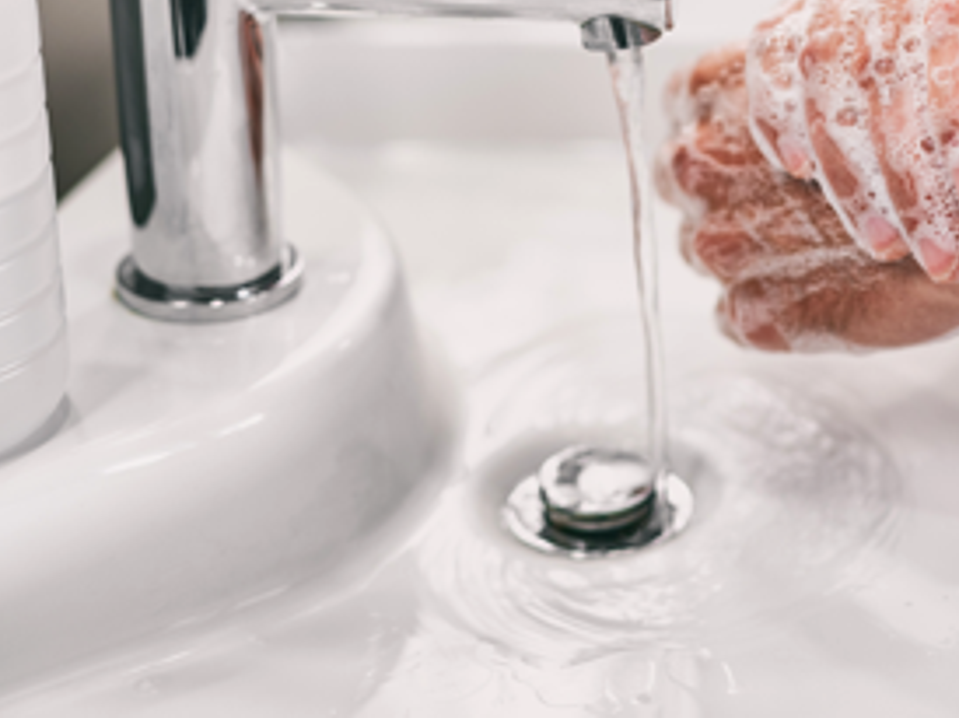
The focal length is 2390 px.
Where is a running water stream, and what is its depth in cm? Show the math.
Position in the image: (593, 471)
Opposite edges: (596, 555), (638, 47)
Apparent span = √((638 − 596)² + (555 − 47)²) = 510 px
Real span ≈ 13.7 cm
Distance from the camera = focal length × real span ÷ apparent span = 2390 × 13.7 ÷ 510 = 64.2 cm
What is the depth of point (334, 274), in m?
0.659
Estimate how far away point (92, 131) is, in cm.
75.3
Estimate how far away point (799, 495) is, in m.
0.652
